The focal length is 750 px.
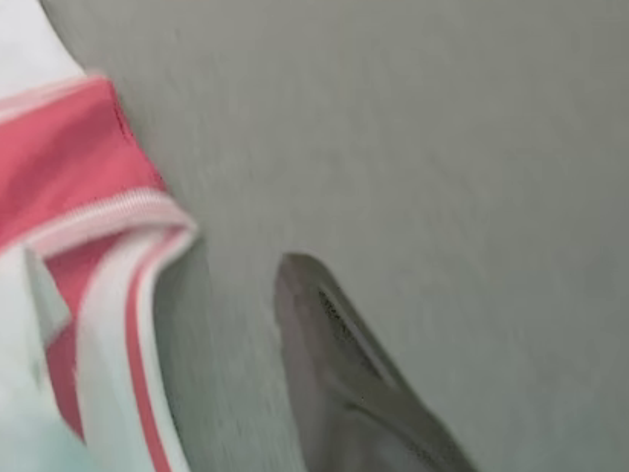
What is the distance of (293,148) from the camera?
0.909ft

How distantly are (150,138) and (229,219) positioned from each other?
55 millimetres

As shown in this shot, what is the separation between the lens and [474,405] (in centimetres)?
21.2

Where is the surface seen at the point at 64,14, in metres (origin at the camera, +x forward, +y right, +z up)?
(0.356, -0.122, 0.111)

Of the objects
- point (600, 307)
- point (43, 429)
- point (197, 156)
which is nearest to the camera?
point (43, 429)

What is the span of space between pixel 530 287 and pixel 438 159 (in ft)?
0.189

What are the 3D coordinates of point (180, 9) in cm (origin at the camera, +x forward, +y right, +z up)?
(35.4, -6.2, 10.8)

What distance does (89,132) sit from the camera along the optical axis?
278 mm

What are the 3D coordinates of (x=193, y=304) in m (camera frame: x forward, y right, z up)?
(0.229, -0.037, -0.021)

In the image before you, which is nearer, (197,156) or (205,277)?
(205,277)

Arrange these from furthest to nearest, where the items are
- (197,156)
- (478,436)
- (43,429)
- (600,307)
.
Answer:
(197,156), (600,307), (478,436), (43,429)

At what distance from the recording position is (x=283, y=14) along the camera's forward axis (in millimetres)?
345

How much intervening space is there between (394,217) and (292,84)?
0.080 meters

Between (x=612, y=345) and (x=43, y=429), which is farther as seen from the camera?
(x=612, y=345)

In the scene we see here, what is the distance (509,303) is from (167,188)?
113mm

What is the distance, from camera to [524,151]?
0.278m

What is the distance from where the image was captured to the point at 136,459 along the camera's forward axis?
192 millimetres

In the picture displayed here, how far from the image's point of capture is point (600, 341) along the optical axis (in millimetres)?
226

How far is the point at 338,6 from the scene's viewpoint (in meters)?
0.349

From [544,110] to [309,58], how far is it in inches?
3.53

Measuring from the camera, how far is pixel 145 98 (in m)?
0.299
